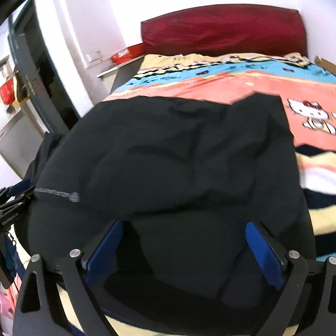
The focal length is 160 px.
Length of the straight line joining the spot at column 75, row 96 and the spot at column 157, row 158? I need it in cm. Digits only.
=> 143.0
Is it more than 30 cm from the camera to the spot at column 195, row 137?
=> nope
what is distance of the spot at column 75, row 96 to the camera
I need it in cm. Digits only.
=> 113.0
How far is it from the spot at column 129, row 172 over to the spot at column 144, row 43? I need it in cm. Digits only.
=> 157.0
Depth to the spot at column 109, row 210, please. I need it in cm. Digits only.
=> 12.4
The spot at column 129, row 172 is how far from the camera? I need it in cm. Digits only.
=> 13.1
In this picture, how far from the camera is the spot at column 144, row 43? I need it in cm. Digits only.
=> 114.8
